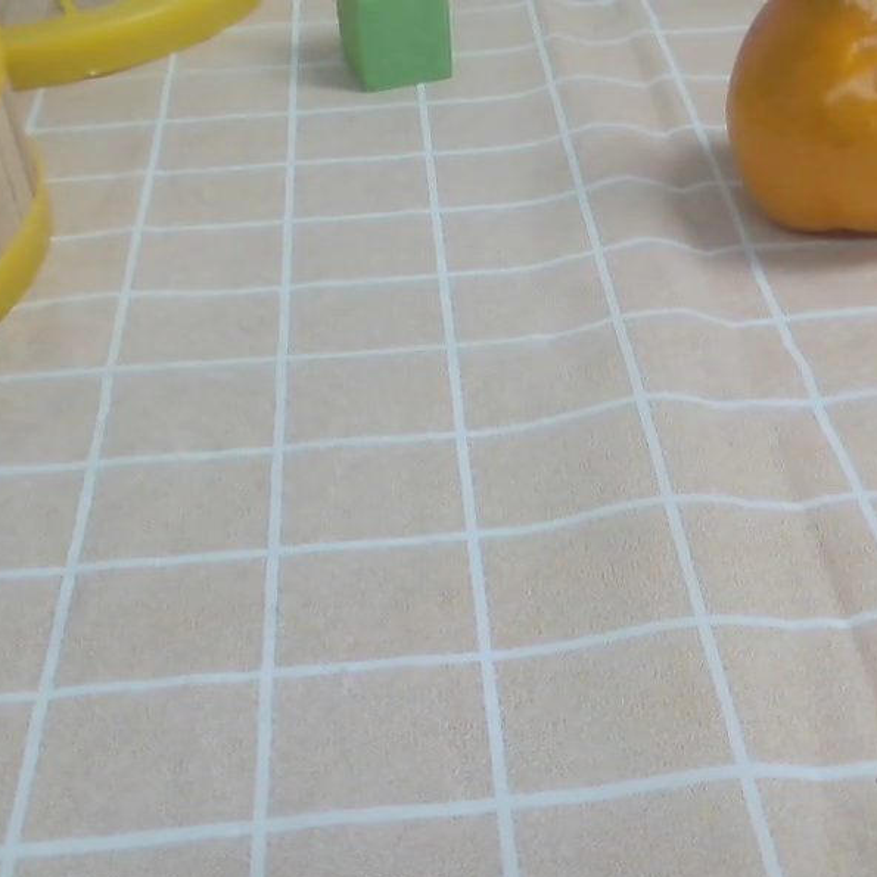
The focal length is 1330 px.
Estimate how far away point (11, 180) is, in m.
0.405
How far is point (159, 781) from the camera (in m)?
0.276
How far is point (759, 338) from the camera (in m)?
0.379
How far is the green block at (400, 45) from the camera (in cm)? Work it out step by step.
Real size ≈ 4.1 cm
Edge pixels: (342, 45), (450, 45)
Size in the image = 450 − 342 = 108 px
Distance from the camera = focal length × real size ÷ size in the image = 1330 × 4.1 ÷ 108 = 50.5 cm
